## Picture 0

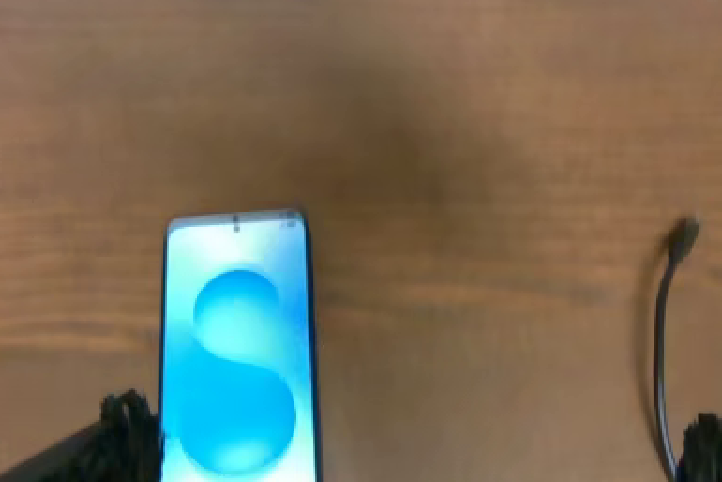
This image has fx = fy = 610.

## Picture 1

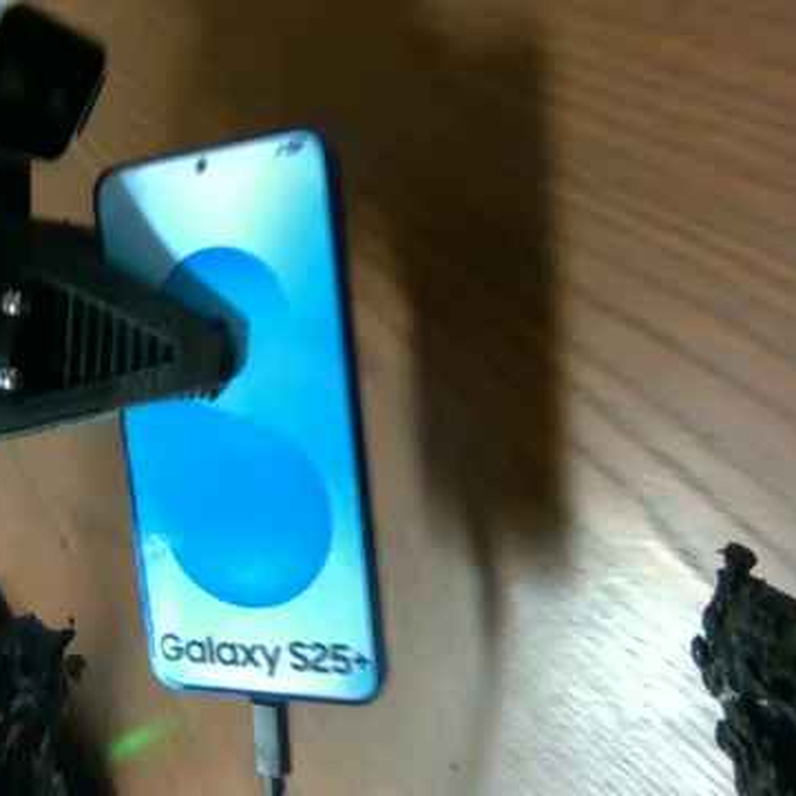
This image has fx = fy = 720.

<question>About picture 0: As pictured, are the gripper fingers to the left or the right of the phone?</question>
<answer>right</answer>
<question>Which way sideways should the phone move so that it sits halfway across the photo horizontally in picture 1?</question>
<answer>right</answer>
